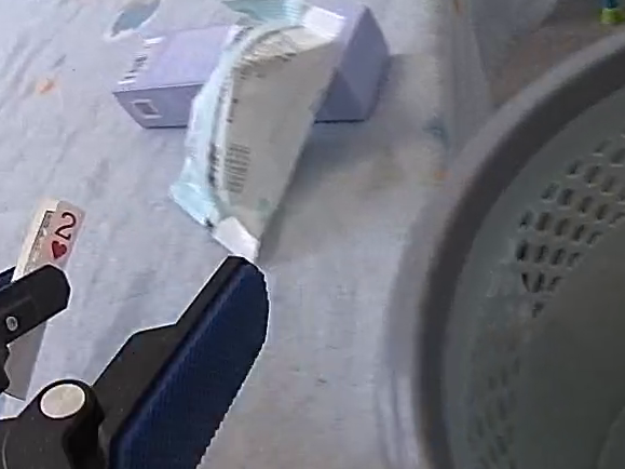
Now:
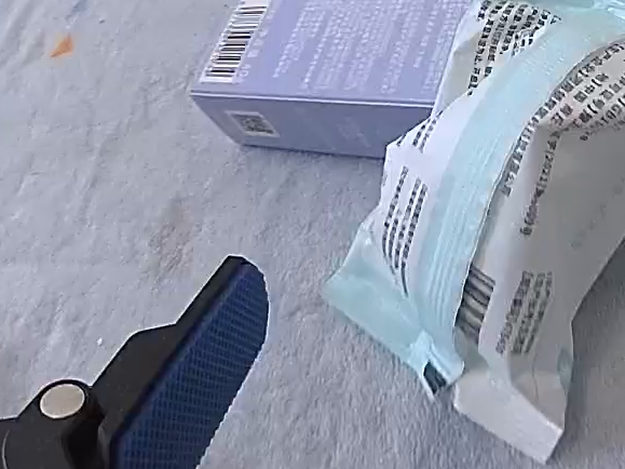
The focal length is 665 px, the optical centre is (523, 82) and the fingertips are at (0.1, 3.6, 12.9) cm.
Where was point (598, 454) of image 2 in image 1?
[282, 262]
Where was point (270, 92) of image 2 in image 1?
[151, 85]
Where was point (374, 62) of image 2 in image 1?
[201, 64]
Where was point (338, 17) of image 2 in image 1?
[190, 44]
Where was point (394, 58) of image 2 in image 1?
[209, 61]
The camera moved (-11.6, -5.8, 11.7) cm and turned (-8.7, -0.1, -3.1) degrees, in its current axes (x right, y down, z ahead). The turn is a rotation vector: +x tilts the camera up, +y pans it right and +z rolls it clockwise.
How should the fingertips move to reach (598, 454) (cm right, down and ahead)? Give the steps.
In image 1: (282, 262)
Lens distortion: too large to triangulate
Estimated depth: about 13.6 cm
Right of the camera: about 1.7 cm
Down from the camera: about 8.6 cm
From the fingertips = (right, down, depth) - fingertips = (1.7, 8.6, 13.6) - (0.1, 3.6, 12.9) = (1.6, 5.0, 0.7) cm
If I closed now, would that point be between the fingertips? no
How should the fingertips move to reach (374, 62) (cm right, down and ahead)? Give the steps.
In image 1: (201, 64)
Lens distortion: too large to triangulate
Estimated depth: about 17.8 cm
Right of the camera = (x - centre x) * depth / focal length = (374 - 523) * 17.8 / 665 = -4.0 cm
Down from the camera = (y - centre y) * depth / focal length = (62 - 82) * 17.8 / 665 = -0.5 cm
From the fingertips = (right, down, depth) - fingertips = (-4.0, -0.5, 17.8) - (0.1, 3.6, 12.9) = (-4.1, -4.1, 4.9) cm
If I closed now, would that point be between the fingertips? no
